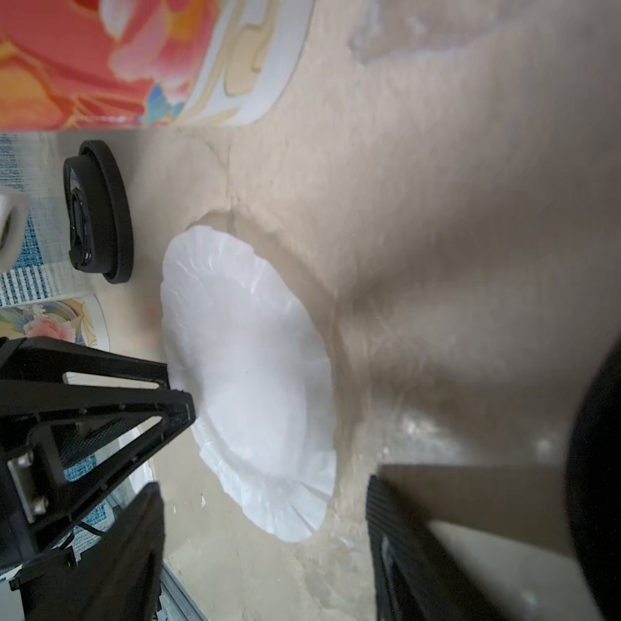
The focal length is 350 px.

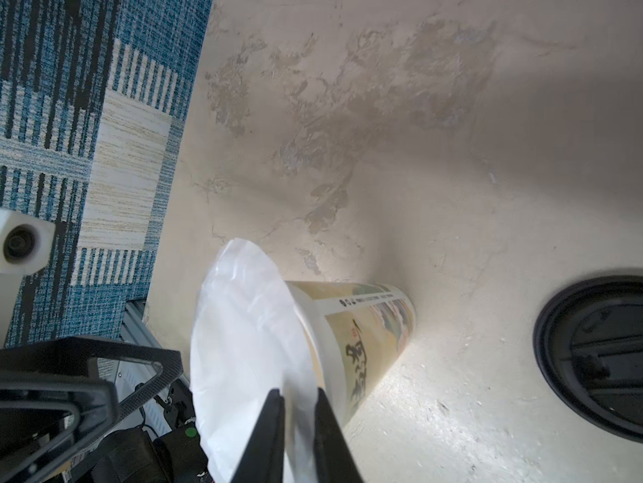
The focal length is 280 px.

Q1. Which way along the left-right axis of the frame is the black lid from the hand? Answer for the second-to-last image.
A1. left

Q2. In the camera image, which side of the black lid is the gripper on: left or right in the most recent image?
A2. left

